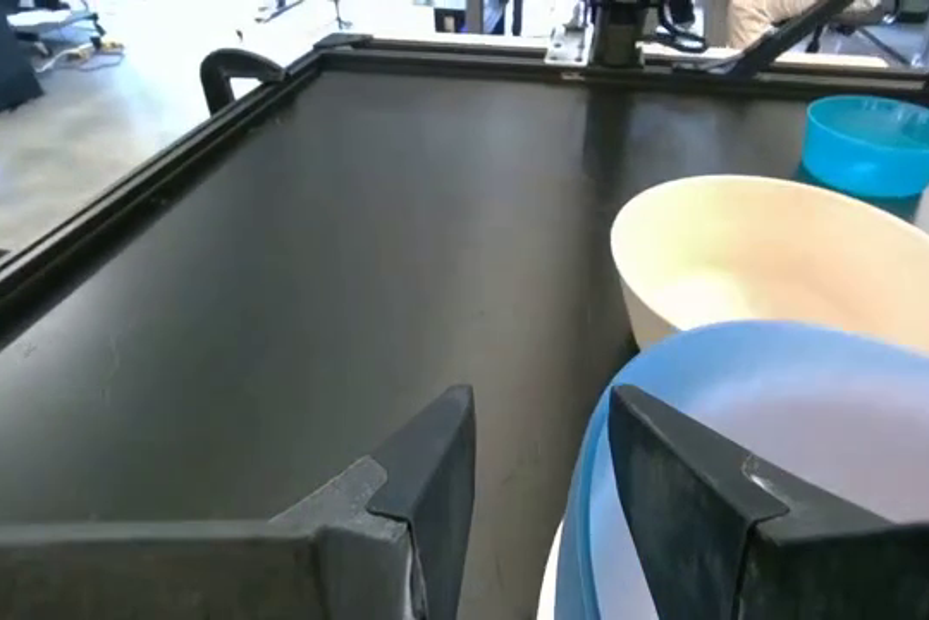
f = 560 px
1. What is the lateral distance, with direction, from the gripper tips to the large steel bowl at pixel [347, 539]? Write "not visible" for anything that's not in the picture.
not visible
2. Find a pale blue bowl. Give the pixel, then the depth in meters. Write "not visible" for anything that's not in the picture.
[830, 431], 0.148 m
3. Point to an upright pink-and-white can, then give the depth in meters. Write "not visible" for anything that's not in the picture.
not visible
